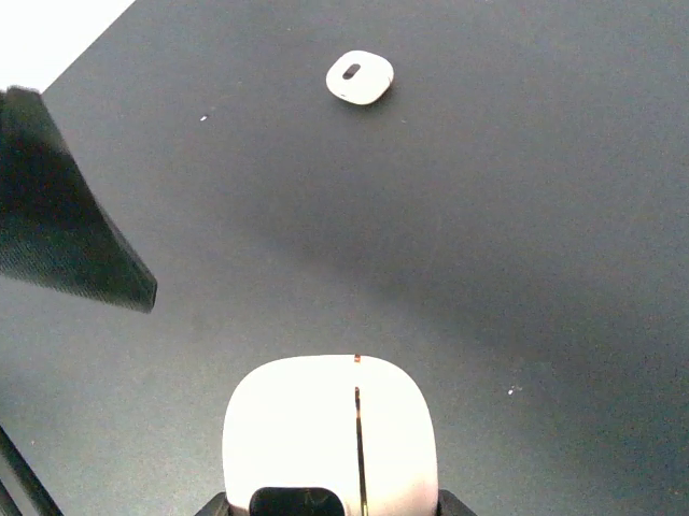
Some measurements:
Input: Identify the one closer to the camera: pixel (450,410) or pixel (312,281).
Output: pixel (450,410)
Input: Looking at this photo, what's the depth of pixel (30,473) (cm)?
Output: roughly 32.2 cm
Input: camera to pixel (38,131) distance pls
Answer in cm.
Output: roughly 15.7 cm
